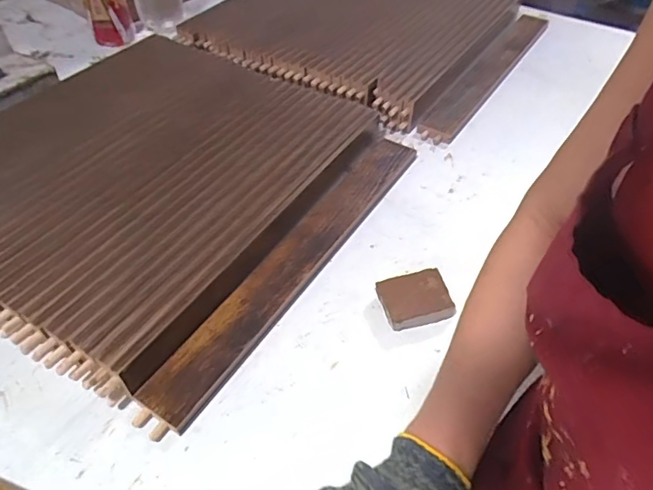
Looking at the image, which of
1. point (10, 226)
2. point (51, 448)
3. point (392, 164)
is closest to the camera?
point (51, 448)

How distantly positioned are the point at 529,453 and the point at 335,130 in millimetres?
426

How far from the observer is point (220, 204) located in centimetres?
54.1

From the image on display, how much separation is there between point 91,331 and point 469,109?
60.6cm

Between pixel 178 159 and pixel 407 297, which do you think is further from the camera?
pixel 178 159

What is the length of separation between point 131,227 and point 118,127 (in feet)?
0.608

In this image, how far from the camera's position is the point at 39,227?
1.675 feet

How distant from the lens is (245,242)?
0.503 meters

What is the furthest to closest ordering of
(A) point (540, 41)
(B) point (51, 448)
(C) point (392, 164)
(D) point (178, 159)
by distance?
(A) point (540, 41), (C) point (392, 164), (D) point (178, 159), (B) point (51, 448)

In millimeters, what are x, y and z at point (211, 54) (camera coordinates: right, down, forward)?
(-186, -307, 788)

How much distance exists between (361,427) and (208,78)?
54.4 cm

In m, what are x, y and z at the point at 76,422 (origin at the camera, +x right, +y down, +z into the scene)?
(-0.219, 0.156, 0.429)

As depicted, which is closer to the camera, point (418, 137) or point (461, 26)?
point (418, 137)

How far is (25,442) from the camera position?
1.371 ft

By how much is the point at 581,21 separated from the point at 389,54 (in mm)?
442

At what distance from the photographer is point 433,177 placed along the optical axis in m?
0.653

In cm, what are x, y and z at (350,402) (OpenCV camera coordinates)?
(2.2, 14.3, 44.5)

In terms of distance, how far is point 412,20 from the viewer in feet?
2.915

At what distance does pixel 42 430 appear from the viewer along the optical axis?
0.425 m

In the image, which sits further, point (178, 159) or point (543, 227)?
point (178, 159)

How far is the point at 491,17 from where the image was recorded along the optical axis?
911mm

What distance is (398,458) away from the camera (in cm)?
32.5

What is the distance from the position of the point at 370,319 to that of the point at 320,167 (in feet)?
0.636
